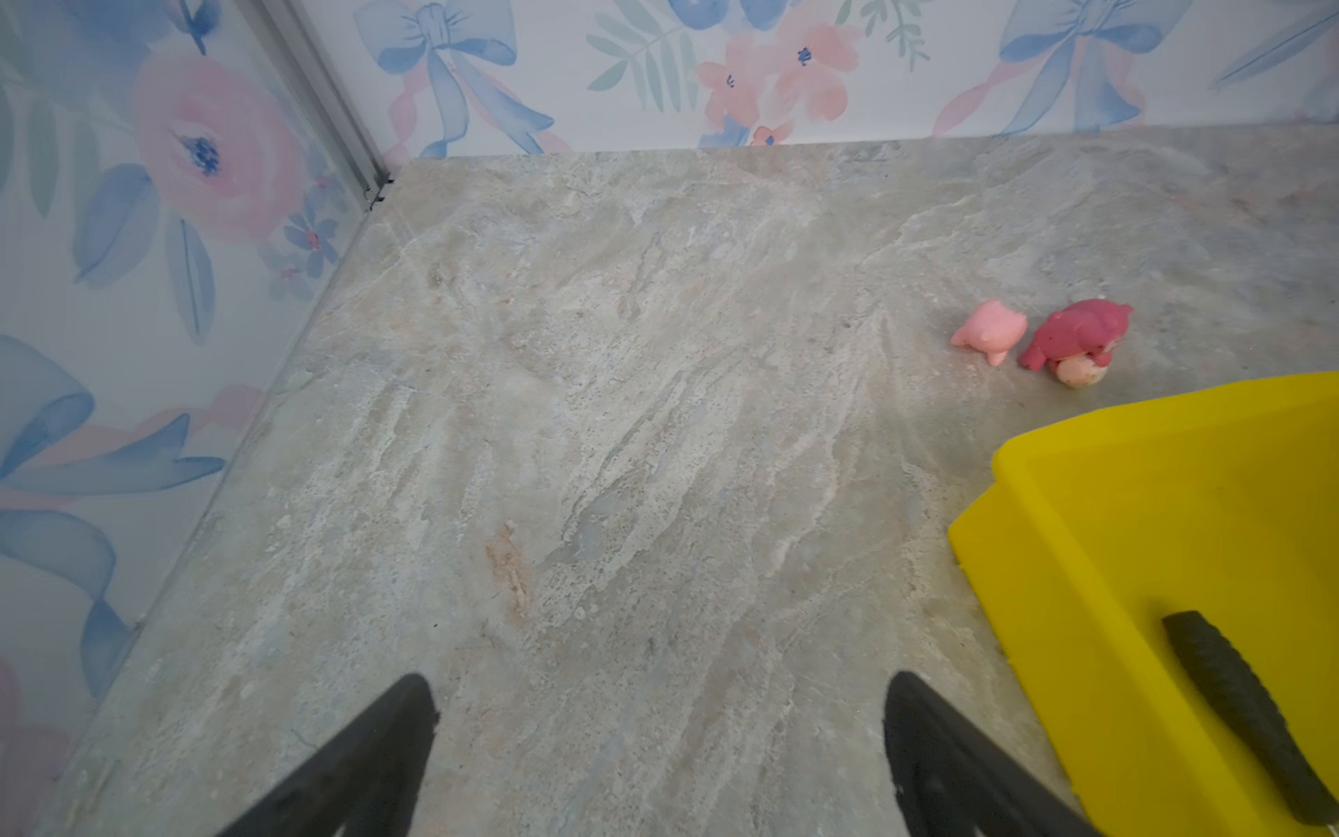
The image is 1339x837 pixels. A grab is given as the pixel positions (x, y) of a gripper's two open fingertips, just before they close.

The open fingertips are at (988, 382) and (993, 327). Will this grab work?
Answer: Yes

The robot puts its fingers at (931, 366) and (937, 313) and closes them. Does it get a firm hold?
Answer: No

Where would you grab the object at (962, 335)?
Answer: [[930, 319], [1026, 382]]

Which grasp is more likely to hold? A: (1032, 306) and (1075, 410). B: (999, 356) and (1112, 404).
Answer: A

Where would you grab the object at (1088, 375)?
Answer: [[1012, 327], [1122, 370]]

